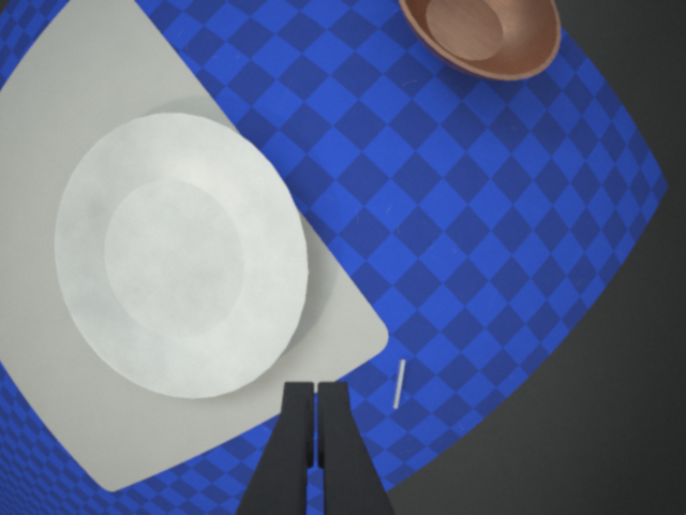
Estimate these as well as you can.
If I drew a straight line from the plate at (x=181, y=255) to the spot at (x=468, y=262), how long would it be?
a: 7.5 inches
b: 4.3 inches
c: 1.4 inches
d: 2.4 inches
a: 7.5 inches
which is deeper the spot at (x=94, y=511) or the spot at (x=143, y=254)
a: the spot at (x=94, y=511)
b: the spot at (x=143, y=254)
a: the spot at (x=94, y=511)
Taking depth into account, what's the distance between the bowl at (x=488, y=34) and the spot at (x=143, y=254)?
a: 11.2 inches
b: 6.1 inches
a: 11.2 inches
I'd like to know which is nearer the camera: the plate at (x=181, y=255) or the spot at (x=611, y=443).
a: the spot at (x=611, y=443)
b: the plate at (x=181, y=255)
b: the plate at (x=181, y=255)
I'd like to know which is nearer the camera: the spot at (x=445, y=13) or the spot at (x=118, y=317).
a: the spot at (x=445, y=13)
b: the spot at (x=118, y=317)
a: the spot at (x=445, y=13)
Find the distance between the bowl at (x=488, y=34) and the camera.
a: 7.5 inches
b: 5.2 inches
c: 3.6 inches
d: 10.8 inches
a: 7.5 inches
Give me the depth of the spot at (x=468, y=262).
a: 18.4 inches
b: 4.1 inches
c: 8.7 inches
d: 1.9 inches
c: 8.7 inches
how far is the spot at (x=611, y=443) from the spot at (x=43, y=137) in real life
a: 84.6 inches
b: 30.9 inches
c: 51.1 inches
a: 84.6 inches
